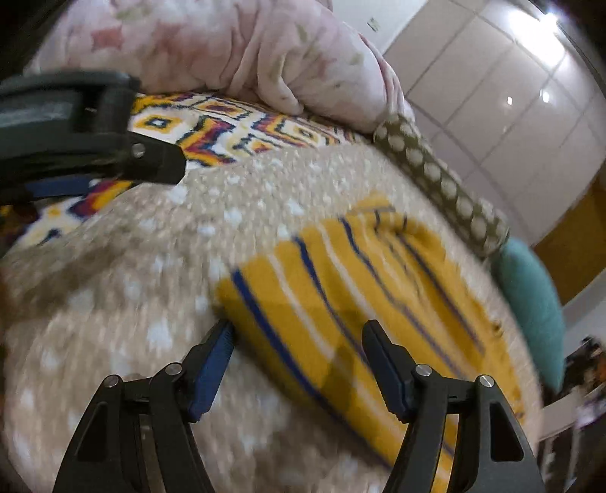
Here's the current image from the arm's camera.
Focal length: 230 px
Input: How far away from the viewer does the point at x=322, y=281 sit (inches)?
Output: 5.4in
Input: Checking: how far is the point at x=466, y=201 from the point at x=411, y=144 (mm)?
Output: 180mm
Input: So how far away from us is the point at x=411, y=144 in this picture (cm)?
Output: 44.8cm
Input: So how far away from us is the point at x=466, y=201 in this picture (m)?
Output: 0.403m
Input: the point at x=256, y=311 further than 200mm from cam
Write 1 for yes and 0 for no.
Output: 0
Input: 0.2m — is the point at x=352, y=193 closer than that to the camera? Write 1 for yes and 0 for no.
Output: 0
